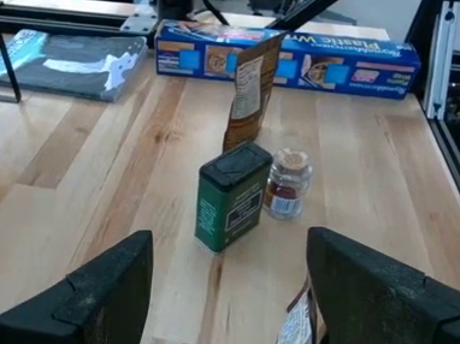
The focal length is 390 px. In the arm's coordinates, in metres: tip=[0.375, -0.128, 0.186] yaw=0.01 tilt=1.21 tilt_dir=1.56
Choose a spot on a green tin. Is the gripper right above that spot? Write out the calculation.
Green tin: pixel (233, 194)
Going straight down, the gripper lands: below the picture
Offset right in the picture ≈ 0.027 m
Offset up in the picture ≈ 0.145 m
Picture right, in the arm's axes = (cos(yaw), sin(yaw)) = (cos(0.01), sin(0.01)) = (1.000, 0.010)
Picture up, in the arm's axes = (-sin(yaw), cos(yaw)) = (-0.010, 1.000)
Move = offset right × picture right + offset up × picture up = 0.027 × (1.000, 0.010) + 0.145 × (-0.010, 1.000) = (0.026, 0.145) m
Target = tip + move = (0.375, -0.128) + (0.026, 0.145) = (0.401, 0.017) m
Length of the move = √(0.026² + 0.145²) = 0.147 m
Lined up (within 0.02 m)? 0.147 ≥ 0.02, so no
